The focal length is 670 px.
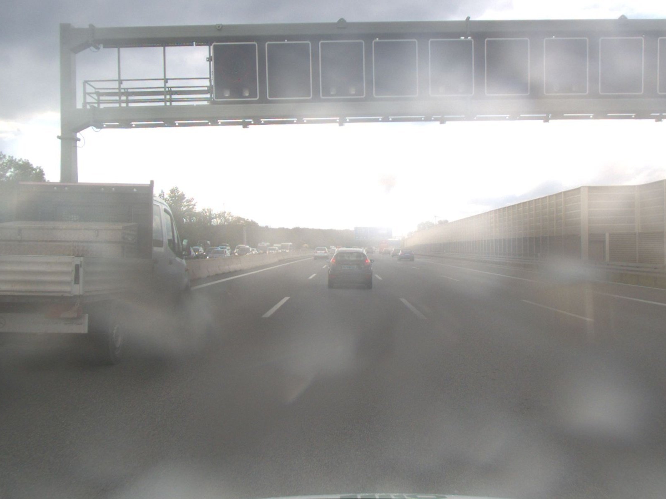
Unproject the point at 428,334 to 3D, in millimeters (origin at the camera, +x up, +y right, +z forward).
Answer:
(-1421, 1678, 11753)

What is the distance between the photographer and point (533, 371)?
8.38m

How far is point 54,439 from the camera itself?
17.8 ft

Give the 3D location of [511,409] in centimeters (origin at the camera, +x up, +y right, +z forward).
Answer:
(-144, 168, 627)

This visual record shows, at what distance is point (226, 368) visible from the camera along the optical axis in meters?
8.42

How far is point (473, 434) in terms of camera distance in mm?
5526

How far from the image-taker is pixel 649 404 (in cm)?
651

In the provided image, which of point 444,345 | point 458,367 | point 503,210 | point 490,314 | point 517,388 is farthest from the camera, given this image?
point 503,210

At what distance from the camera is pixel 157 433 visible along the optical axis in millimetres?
5526

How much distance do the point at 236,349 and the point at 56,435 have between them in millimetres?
4565

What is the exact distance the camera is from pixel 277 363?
8743 millimetres

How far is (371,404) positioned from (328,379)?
141cm

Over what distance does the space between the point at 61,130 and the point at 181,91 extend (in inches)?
158

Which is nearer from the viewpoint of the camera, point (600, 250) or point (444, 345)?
point (444, 345)

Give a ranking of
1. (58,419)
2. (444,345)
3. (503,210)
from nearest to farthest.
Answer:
1. (58,419)
2. (444,345)
3. (503,210)

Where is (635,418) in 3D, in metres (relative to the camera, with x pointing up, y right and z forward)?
(-1.46, 2.76, 6.03)

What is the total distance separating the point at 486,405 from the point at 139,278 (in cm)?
525

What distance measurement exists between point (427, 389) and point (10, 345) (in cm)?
407

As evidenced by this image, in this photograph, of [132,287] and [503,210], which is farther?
[503,210]

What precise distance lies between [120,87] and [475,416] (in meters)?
19.5

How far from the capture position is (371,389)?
23.7ft

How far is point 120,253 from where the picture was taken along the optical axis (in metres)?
8.73
